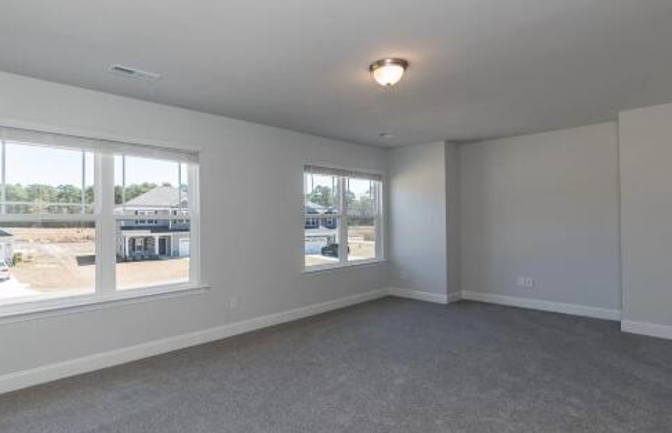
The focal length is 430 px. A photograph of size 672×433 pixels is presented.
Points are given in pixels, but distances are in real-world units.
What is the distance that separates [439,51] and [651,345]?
366 cm

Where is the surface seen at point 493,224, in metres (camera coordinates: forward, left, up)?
(6.45, -2.27, -0.11)

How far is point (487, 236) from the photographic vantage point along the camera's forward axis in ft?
21.3

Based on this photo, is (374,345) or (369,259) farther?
(369,259)

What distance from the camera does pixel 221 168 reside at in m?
4.54

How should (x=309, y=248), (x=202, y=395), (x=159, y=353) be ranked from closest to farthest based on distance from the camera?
(x=202, y=395), (x=159, y=353), (x=309, y=248)

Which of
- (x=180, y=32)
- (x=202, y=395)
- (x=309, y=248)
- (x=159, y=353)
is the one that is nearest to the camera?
(x=180, y=32)

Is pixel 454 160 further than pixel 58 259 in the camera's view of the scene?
Yes

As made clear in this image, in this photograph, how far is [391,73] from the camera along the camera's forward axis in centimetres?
308

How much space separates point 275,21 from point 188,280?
2.89m

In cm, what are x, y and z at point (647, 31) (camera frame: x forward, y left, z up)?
(280, -191, 115)

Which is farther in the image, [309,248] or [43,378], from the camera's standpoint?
[309,248]

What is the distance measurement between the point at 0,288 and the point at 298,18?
9.82 feet

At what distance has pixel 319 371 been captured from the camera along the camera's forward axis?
11.8 ft

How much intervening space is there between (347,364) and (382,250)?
130 inches

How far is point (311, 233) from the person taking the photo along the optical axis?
18.9ft

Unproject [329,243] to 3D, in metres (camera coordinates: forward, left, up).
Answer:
(6.13, 0.12, -0.38)

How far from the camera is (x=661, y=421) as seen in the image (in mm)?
2866

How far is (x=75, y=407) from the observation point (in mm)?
2806

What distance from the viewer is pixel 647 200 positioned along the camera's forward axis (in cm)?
479

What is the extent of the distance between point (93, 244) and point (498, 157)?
17.7 feet

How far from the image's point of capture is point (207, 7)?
7.39 ft

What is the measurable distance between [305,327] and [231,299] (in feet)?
3.09
